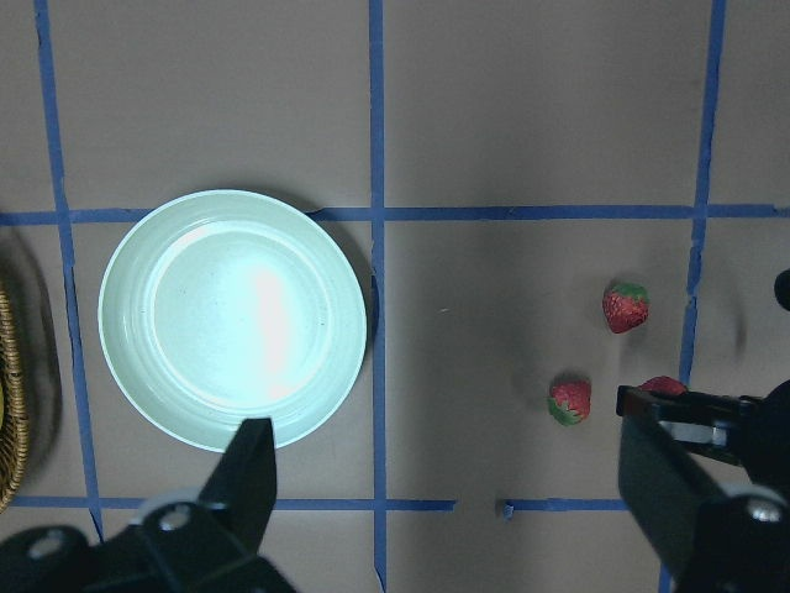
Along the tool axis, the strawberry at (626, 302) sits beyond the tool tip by 10.0 inches.
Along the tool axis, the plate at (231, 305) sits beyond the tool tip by 10.8 inches.
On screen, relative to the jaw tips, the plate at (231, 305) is higher.
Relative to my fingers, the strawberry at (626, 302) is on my right.
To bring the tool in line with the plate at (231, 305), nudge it left.
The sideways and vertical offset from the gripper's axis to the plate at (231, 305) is 5.9 inches to the left and 1.1 inches down.
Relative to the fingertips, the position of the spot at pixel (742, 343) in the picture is higher.
